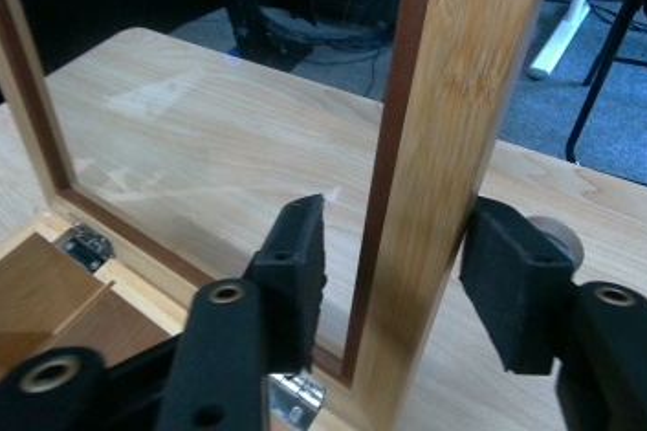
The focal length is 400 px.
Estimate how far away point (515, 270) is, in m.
0.08
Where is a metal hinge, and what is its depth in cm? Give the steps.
Location: (85, 244)
Opposite edges: (78, 260), (97, 234)
Size in pixels = sqrt((97 - 78)^2 + (260 - 234)^2) = 32 px
Real size ≈ 1.7 cm
Distance from the camera = focal length * real size / size in pixels = 400 * 1.7 / 32 = 21.2 cm
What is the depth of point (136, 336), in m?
0.22
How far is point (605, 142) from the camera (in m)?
1.09
